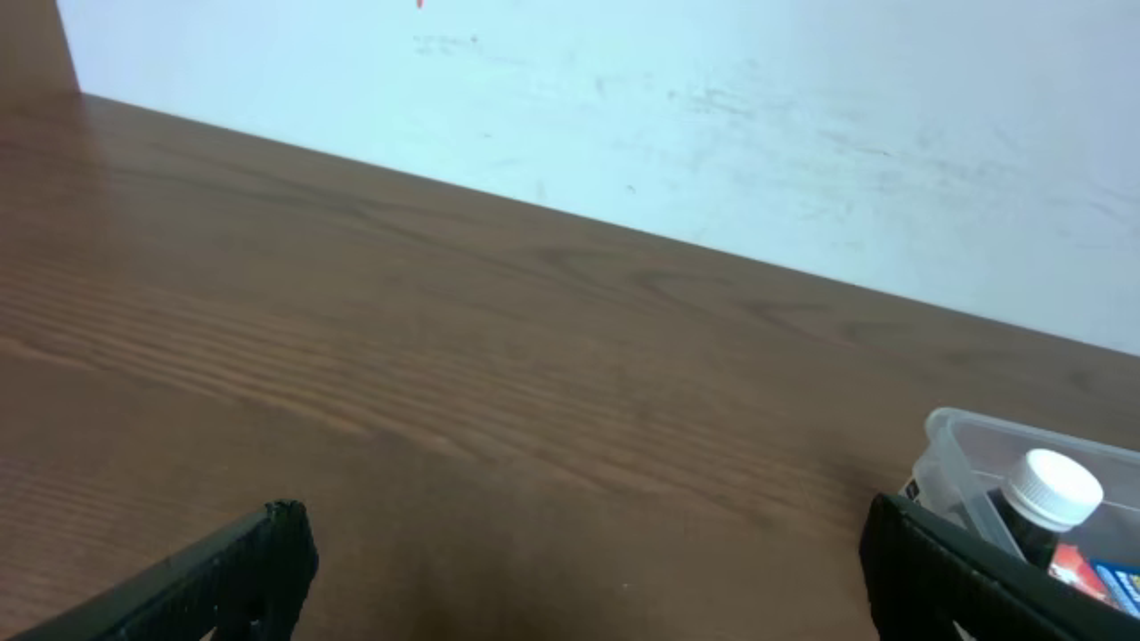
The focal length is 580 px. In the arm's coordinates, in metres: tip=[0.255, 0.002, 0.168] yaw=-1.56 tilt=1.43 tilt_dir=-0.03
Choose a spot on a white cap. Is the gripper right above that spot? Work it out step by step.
White cap: at (1055, 492)
Going straight down, the gripper lands: below the image
Error right in the image ≈ 0.220 m
Error up in the image ≈ 0.096 m
Image right, in the arm's axes = (cos(yaw), sin(yaw)) = (cos(-1.56), sin(-1.56)) = (0.011, -1.000)
Image up, in the arm's axes = (-sin(yaw), cos(yaw)) = (1.000, 0.011)
Move = error right × image right + error up × image up = 0.220 × (0.011, -1.000) + 0.096 × (1.000, 0.011) = (0.098, -0.219) m
Target = tip + move = (0.255, 0.002) + (0.098, -0.219) = (0.353, -0.217) m
Length of the move = √(0.098² + (-0.219)²) = 0.240 m
Lined up (within 0.02 m)? 0.240 ≥ 0.02, so no
